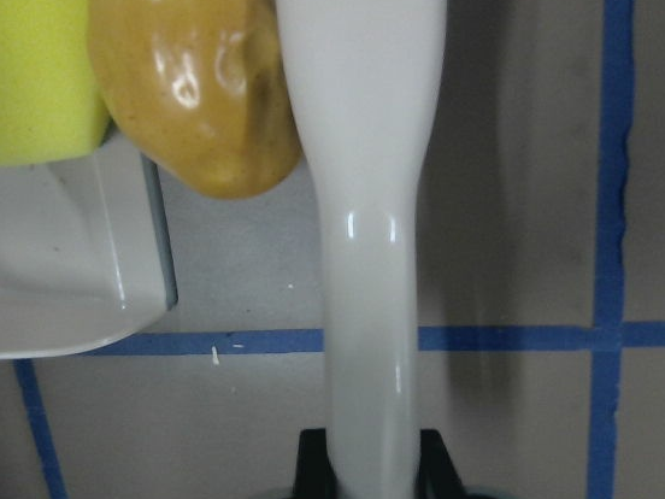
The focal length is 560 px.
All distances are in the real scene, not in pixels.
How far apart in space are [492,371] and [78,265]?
6.47 inches

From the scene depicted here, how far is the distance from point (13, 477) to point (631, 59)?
31.0 cm

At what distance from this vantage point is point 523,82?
178 millimetres

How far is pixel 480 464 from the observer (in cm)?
21.9

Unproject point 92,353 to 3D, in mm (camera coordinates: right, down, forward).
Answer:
(-102, 44, 235)

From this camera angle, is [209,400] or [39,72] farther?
[209,400]

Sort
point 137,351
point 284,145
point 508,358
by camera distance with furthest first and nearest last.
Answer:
point 137,351 → point 508,358 → point 284,145

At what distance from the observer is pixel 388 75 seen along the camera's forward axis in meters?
0.12

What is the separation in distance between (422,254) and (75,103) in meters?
0.13

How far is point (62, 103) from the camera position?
0.616 feet

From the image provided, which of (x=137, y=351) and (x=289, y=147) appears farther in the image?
(x=137, y=351)

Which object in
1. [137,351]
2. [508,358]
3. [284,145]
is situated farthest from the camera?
[137,351]

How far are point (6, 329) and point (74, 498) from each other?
10.6 centimetres

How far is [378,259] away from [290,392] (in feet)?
0.38

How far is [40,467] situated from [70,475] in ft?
0.05

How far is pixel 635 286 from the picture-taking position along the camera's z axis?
19.0cm

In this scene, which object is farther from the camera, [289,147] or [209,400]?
[209,400]

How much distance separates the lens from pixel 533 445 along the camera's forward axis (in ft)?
0.70

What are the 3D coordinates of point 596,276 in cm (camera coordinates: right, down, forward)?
(9.0, 0.9, 19.1)

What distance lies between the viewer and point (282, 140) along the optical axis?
0.16 meters

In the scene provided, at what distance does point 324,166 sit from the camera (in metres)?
0.13

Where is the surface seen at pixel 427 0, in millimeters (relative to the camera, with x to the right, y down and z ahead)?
(21, -54, 124)

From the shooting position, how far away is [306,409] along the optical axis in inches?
8.85
